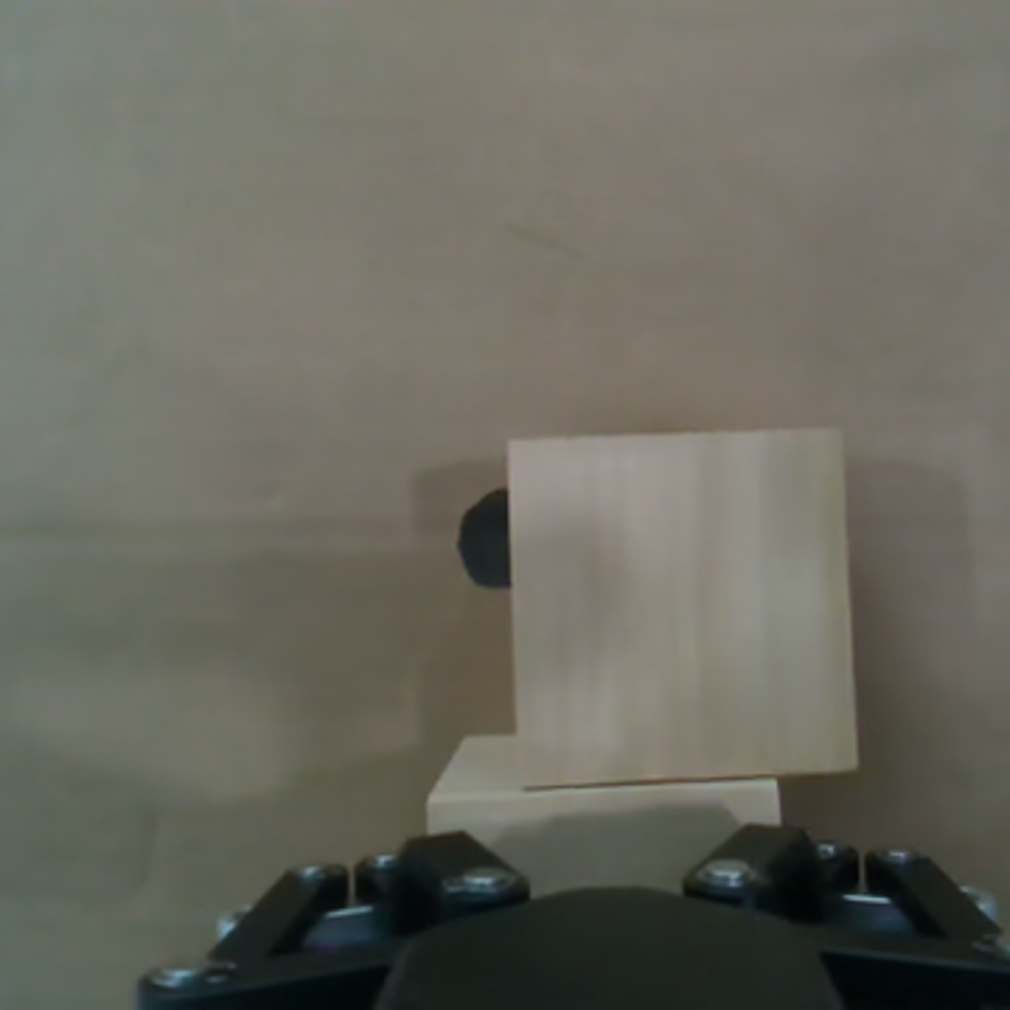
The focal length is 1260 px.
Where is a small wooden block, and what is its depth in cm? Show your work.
Position in the image: (680, 528)
Opposite edges: (515, 614), (848, 600)
Size in the image = sqrt((848 - 515)**2 + (614 - 600)**2) = 333 px
True size ~ 5.8 cm
Depth = focal length * true size / size in the image = 1260 * 5.8 / 333 = 21.9 cm
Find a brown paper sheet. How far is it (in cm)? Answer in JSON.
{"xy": [318, 242], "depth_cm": 27.8}
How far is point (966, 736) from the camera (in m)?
0.285
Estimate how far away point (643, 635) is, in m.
0.220
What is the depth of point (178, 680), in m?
0.275
